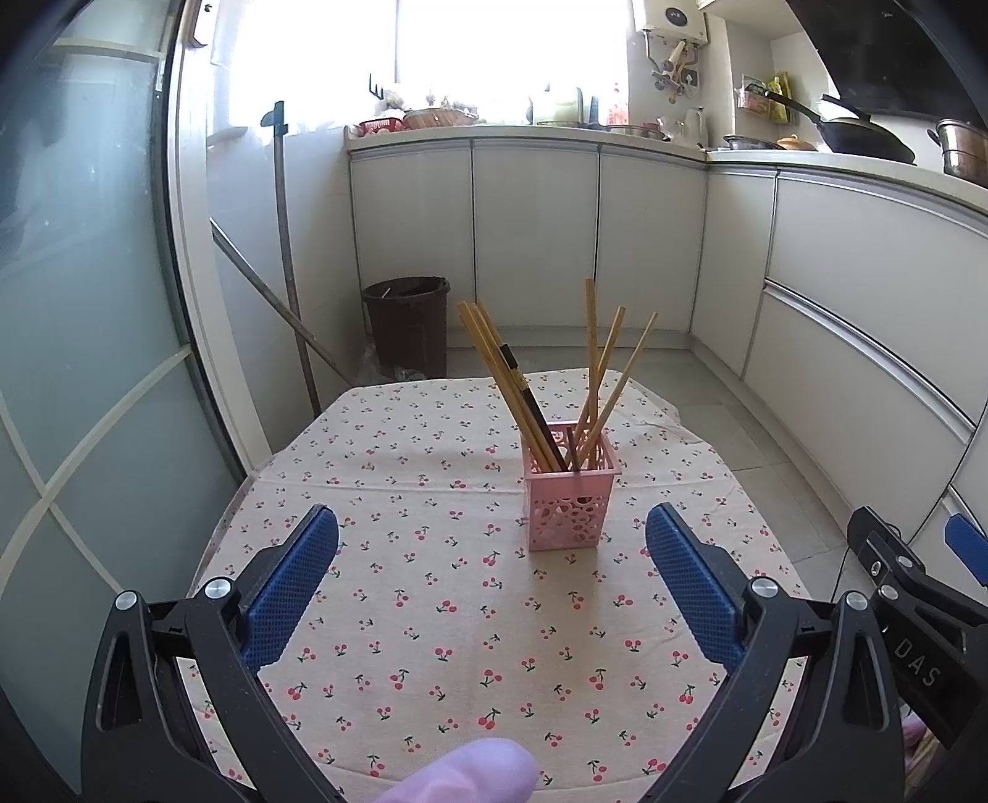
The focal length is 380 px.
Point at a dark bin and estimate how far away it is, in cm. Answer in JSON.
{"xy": [407, 325], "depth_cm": 100.7}
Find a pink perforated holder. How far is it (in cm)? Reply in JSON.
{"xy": [569, 495], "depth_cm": 30.2}
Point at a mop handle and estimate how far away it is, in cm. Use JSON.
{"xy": [286, 260], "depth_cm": 59.1}
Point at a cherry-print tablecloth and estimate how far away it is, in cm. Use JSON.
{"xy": [431, 618], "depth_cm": 28.0}
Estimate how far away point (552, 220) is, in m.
1.115
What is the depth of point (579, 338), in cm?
135.2
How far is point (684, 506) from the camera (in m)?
0.377
